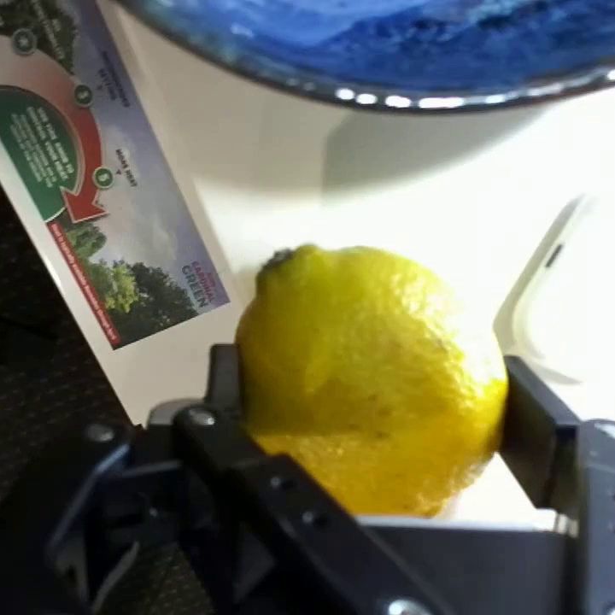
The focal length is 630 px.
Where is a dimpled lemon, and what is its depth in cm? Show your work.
Position in the image: (374, 350)
Opposite edges: (255, 293), (488, 461)
Apparent size = √((488 − 255)² + (461 − 293)²) = 287 px
True size ≈ 6.7 cm
Depth = focal length × true size ÷ apparent size = 630 × 6.7 ÷ 287 = 14.7 cm
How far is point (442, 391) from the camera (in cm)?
13.8
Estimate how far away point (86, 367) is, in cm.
107.7
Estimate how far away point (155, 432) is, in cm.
12.4
